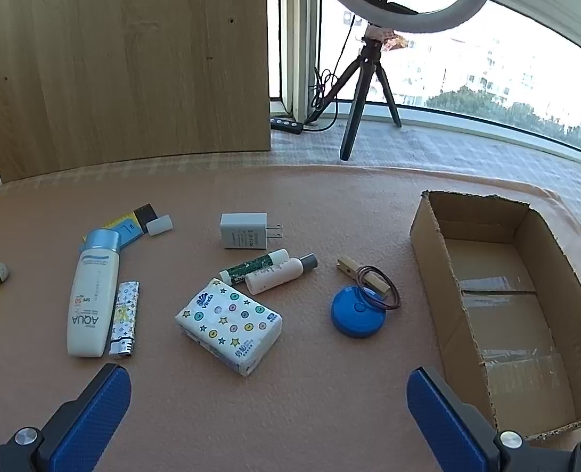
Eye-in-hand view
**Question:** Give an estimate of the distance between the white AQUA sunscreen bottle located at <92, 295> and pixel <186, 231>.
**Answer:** 5.3 inches

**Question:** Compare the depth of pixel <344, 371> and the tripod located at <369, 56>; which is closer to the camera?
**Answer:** pixel <344, 371>

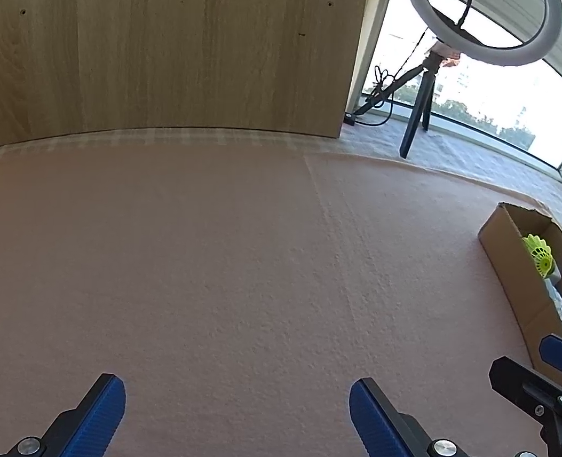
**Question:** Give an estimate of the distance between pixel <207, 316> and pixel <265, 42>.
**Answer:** 14.1 inches

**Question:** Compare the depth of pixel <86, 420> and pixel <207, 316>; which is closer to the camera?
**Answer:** pixel <86, 420>

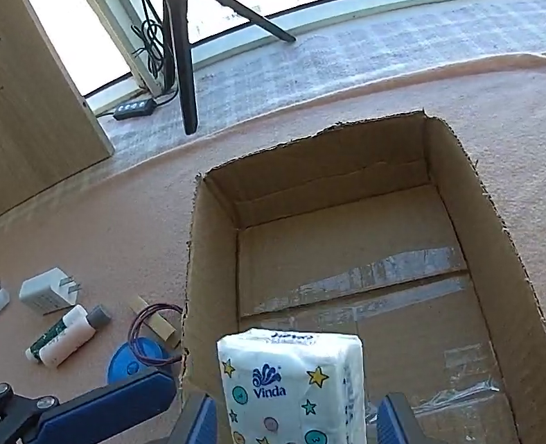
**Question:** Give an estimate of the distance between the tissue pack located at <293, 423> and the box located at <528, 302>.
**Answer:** 5.1 inches

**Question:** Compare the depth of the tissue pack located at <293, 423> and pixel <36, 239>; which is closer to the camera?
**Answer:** the tissue pack located at <293, 423>

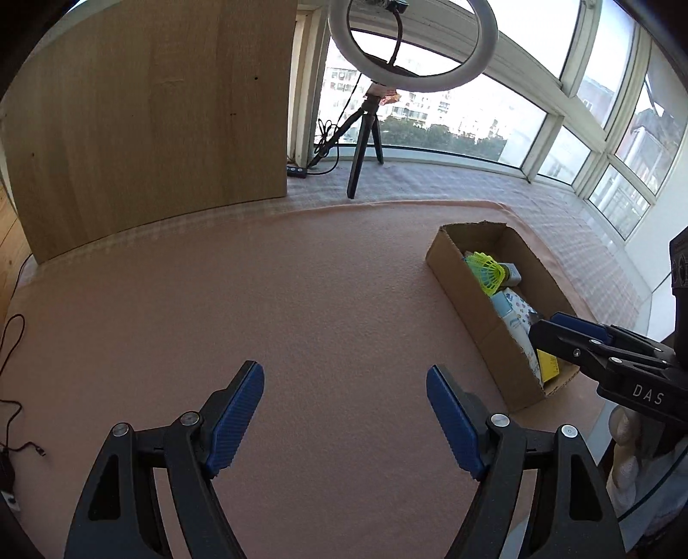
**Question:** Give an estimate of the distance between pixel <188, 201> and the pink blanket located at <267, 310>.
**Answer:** 9.7 inches

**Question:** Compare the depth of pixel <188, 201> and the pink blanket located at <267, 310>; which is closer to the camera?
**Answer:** the pink blanket located at <267, 310>

